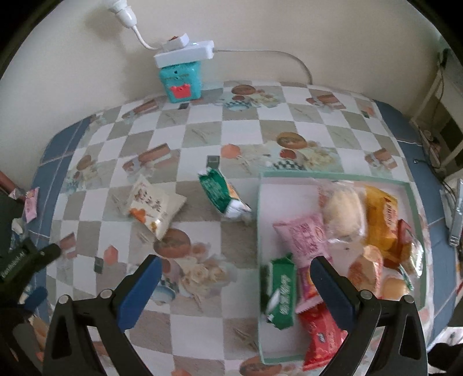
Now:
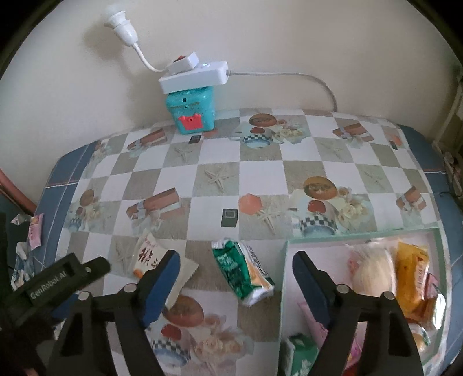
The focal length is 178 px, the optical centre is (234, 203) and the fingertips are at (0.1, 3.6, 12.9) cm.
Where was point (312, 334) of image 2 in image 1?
[287, 252]
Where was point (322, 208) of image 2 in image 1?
[293, 156]
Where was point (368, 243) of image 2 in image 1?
[335, 182]
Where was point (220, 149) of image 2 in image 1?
[205, 112]
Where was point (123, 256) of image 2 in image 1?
[119, 203]
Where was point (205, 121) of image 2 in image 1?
[193, 91]
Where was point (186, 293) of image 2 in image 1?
[175, 226]
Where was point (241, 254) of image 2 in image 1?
[221, 176]
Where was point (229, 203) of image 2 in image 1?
[212, 151]
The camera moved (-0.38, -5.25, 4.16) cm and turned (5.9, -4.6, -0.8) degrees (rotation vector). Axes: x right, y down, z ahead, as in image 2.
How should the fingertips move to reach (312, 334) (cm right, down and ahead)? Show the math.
Match in image 1: (287, 252)
Lens distortion: too large to triangulate
Estimated depth: about 13.0 cm
Right of the camera: about 7.8 cm
Down from the camera: about 13.1 cm
From the fingertips = (right, down, depth) - fingertips = (7.8, 13.1, 13.0) - (0.1, 3.6, 12.9) = (7.7, 9.5, 0.1) cm
Between the fingers? no
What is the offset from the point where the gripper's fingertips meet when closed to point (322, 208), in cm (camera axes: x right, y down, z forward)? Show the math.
Match in image 1: (293, 156)
Lens distortion: too large to triangulate
Estimated depth: about 21.5 cm
Right of the camera: about 11.7 cm
Down from the camera: about 0.7 cm
From the fingertips = (right, down, depth) - fingertips = (11.7, 0.7, 21.5) - (0.1, 3.6, 12.9) = (11.6, -2.9, 8.6) cm
Between the fingers? no
